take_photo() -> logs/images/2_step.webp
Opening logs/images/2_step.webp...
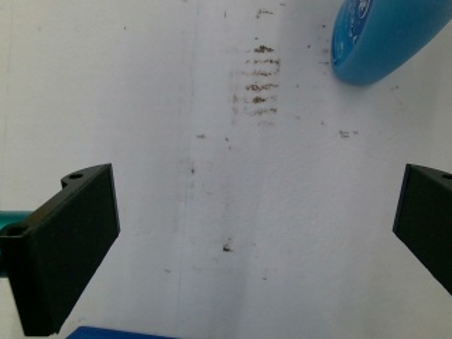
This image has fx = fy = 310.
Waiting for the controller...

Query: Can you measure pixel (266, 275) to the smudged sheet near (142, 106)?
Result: About 18.9cm.
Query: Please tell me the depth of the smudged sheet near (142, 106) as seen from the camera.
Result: I'd estimate 28.0cm.
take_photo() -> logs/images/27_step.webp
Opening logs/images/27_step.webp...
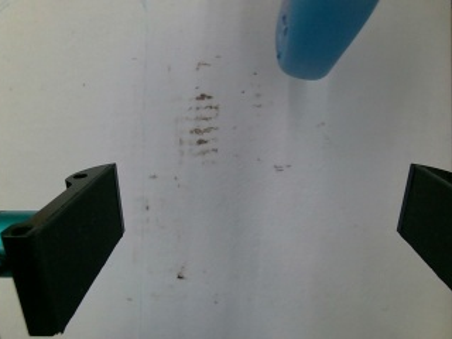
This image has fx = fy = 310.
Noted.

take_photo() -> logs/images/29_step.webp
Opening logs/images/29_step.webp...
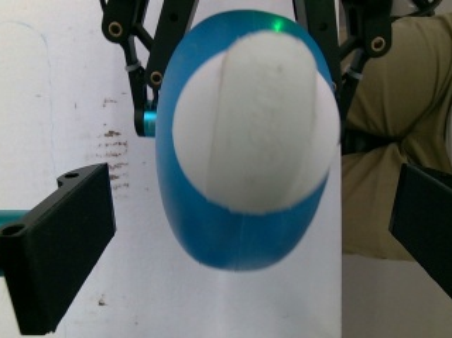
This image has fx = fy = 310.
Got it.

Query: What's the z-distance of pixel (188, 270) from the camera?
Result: 32.3cm or so.
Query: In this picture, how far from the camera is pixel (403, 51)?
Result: Close to 43.6cm.
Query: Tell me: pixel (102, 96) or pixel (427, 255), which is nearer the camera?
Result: The nearer one is pixel (427, 255).
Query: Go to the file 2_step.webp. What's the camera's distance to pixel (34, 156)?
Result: 28.8cm or so.
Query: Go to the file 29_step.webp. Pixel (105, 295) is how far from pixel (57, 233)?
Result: I'd say 28.9cm.
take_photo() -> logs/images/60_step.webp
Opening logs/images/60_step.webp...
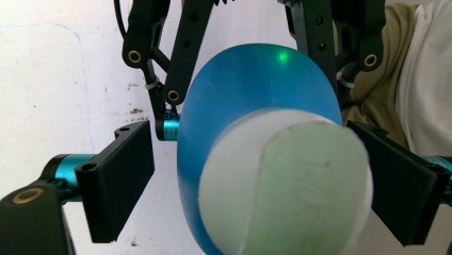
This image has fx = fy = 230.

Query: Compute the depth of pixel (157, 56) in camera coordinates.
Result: The camera is 12.0cm from pixel (157, 56).
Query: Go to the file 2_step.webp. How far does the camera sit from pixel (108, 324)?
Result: Roughly 28.1cm.
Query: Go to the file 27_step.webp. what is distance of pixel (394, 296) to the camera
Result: About 28.1cm.
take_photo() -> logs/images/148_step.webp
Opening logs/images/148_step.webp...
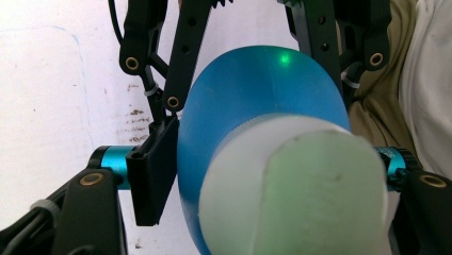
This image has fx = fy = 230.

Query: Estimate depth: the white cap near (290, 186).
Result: It's 4.9cm away.
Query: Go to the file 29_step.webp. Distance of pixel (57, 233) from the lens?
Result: Maybe 7.2cm.
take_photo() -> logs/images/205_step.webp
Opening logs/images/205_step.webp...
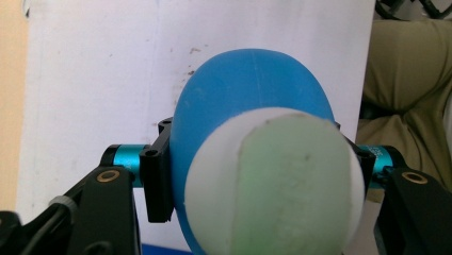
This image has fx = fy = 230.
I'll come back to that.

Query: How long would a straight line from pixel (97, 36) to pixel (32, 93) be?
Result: I get 13.7cm.
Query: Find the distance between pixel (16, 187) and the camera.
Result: The depth is 37.2cm.
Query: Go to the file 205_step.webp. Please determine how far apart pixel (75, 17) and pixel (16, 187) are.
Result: My estimate is 28.8cm.
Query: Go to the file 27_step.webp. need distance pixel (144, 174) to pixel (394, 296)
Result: Just about 26.7cm.
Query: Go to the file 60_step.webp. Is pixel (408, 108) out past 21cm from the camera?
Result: Yes.
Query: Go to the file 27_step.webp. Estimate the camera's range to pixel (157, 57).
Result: I'd estimate 31.7cm.
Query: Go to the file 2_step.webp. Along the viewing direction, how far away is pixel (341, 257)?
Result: Looks like 26.5cm.
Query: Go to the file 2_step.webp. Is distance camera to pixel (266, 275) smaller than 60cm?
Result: Yes.
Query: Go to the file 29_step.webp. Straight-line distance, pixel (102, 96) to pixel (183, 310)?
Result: Looks like 24.0cm.
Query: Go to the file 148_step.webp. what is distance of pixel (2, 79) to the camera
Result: Roughly 28.9cm from the viewpoint.
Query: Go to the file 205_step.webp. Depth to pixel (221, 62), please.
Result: About 9.2cm.
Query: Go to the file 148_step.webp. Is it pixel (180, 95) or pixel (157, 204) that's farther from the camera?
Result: I'd go with pixel (180, 95).
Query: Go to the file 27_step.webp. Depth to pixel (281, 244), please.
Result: Approximately 29.5cm.
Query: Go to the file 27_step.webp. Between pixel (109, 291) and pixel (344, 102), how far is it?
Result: Roughly 29.9cm in a straight line.
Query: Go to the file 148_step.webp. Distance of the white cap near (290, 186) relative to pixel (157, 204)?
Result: It's about 5.6cm.
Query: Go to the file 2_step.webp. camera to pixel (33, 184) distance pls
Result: The depth is 28.8cm.
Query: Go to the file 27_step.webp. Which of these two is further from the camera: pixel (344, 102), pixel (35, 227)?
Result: That would be pixel (344, 102).
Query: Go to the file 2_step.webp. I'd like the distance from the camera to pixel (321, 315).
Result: Depth: 26.6cm.
